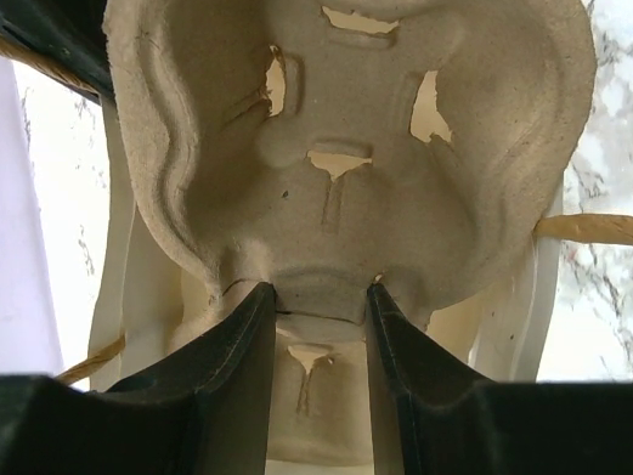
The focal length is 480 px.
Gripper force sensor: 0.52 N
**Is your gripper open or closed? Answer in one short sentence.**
My gripper is partly open, with a gap between its two fingers.

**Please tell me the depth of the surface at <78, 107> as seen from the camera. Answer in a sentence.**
The picture puts the surface at <78, 107> at a depth of 0.589 meters.

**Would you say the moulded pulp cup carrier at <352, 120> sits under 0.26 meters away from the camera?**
Yep.

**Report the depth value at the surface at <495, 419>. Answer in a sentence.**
The camera is separated from the surface at <495, 419> by 0.031 meters.

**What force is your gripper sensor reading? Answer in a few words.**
It reads 0.52 N.

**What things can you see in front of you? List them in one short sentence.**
I see a brown moulded pulp carrier, a pale container or bag with twisted brown cords, a black object, a pale lilac area, a marbled surface and my black gripper fingers.

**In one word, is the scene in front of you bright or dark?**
Bright

